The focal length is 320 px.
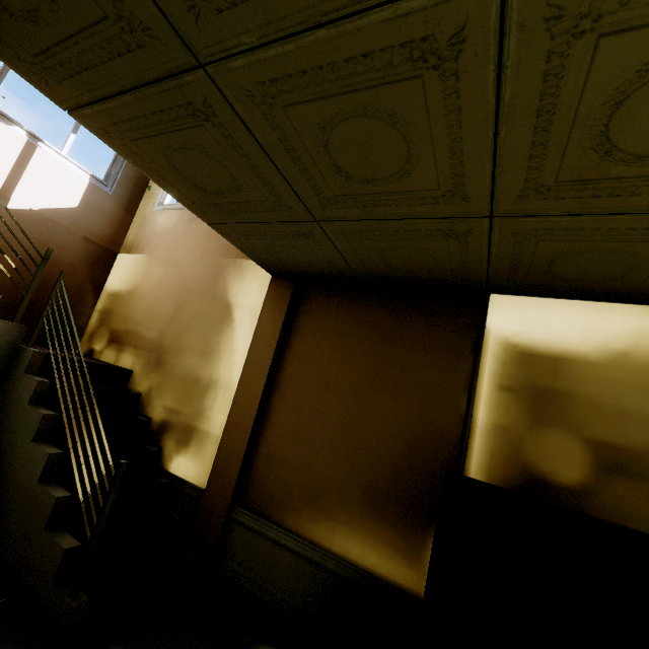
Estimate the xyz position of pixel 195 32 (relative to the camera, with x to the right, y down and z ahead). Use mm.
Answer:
(-438, -988, 1100)

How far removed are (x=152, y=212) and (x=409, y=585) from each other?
521 cm

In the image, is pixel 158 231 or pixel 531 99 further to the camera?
pixel 158 231

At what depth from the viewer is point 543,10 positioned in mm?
819

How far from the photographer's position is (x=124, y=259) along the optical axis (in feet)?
15.3

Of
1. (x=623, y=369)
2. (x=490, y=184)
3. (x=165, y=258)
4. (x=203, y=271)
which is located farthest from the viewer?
(x=165, y=258)

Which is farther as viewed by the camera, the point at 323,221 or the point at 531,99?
the point at 323,221

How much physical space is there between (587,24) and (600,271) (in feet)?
4.61

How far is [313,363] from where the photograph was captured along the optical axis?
2881 millimetres

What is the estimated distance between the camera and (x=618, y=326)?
2070 millimetres

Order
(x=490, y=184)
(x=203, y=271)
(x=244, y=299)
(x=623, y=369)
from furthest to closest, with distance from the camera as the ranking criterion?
(x=203, y=271) → (x=244, y=299) → (x=623, y=369) → (x=490, y=184)

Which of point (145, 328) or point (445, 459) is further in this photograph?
point (145, 328)

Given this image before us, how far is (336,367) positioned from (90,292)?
3840mm

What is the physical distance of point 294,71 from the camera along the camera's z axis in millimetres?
1143

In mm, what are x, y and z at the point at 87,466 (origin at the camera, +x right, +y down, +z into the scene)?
(-1958, 1178, 2684)

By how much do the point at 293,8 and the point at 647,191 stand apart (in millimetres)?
1424

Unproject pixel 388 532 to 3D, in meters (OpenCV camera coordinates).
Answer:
(0.44, 1.44, 2.24)

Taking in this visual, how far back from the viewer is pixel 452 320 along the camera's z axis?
2.50 meters

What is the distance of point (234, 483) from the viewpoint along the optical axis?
2783 mm

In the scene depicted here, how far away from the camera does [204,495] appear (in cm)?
287

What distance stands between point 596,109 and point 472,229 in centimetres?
76

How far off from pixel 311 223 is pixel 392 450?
1.72 m

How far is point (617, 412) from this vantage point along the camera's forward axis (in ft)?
6.38
